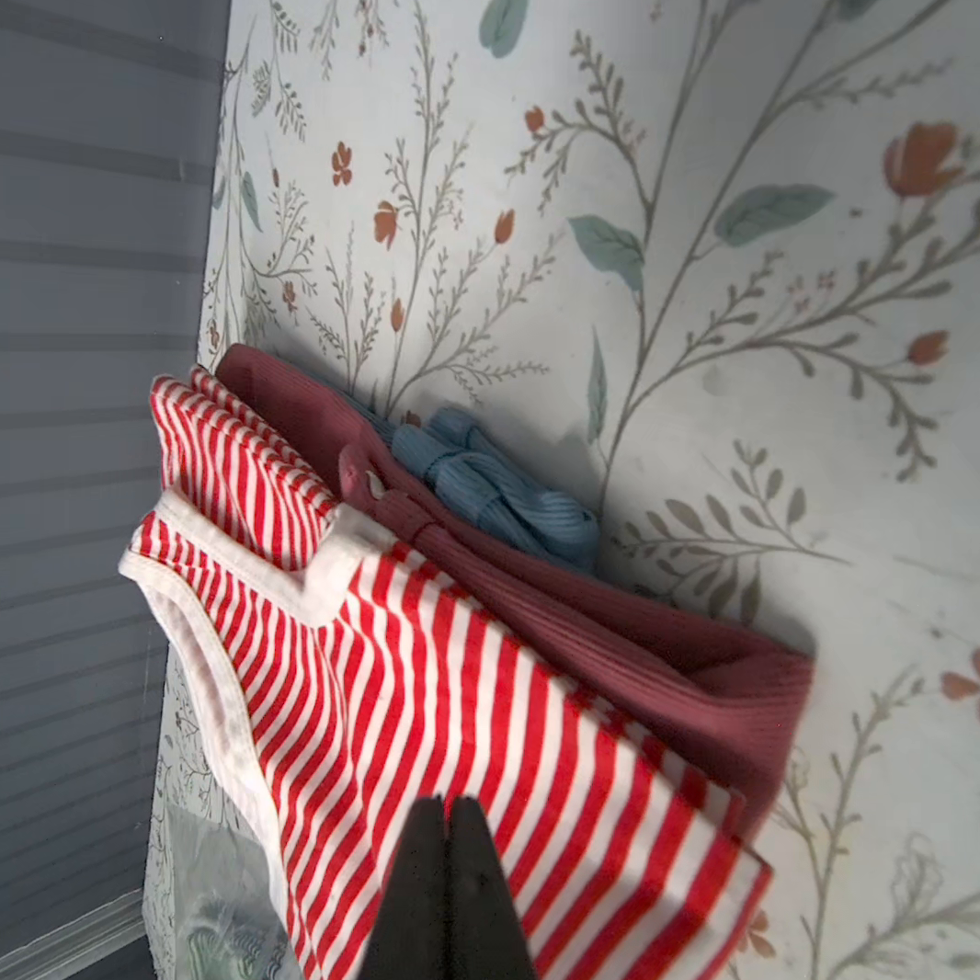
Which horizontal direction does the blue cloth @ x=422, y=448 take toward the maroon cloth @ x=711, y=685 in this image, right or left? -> Right.
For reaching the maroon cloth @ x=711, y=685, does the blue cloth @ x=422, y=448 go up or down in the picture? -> Down.
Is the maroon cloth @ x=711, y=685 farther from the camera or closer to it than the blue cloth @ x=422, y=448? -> Closer.
